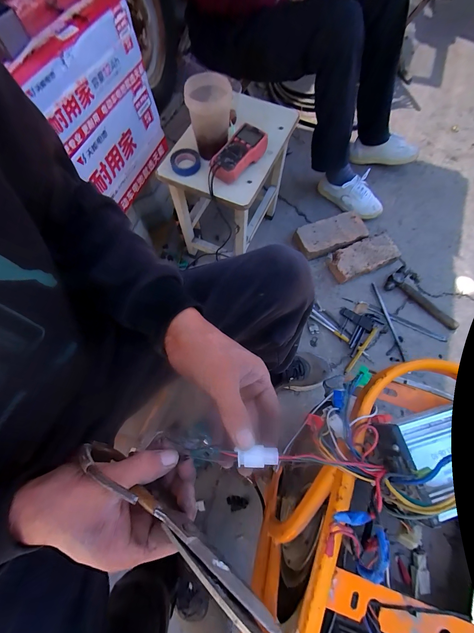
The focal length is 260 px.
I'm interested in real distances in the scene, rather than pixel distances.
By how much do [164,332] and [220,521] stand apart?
2.085 feet

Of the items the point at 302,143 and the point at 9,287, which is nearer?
the point at 9,287

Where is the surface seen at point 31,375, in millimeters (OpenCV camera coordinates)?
(-196, 56, 252)

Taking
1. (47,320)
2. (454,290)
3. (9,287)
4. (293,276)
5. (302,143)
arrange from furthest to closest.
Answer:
(302,143) → (454,290) → (293,276) → (47,320) → (9,287)

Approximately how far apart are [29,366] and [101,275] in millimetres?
108

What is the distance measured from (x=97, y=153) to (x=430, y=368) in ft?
2.357

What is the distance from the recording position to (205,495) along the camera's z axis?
677 mm

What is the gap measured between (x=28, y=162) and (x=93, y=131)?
1.452ft

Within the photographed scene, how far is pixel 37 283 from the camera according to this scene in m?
0.226

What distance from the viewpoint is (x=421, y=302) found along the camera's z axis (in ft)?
2.902

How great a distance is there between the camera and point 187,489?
0.227 metres

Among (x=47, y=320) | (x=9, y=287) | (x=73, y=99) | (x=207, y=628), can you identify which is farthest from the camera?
(x=207, y=628)

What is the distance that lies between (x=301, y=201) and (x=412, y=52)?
119.6 centimetres

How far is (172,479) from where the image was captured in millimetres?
231

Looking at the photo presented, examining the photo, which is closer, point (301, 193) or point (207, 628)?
point (207, 628)

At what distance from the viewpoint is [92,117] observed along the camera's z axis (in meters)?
0.538

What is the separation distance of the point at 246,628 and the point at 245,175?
2.174 feet

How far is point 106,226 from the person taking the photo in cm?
30.6

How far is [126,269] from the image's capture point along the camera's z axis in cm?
29.3

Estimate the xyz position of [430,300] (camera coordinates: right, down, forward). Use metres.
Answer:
(0.654, -0.052, 0.891)

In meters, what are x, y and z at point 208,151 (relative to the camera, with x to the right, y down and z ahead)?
(-0.066, -0.379, 0.606)

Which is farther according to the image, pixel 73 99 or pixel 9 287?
pixel 73 99

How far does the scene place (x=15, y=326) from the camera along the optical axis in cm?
22.5
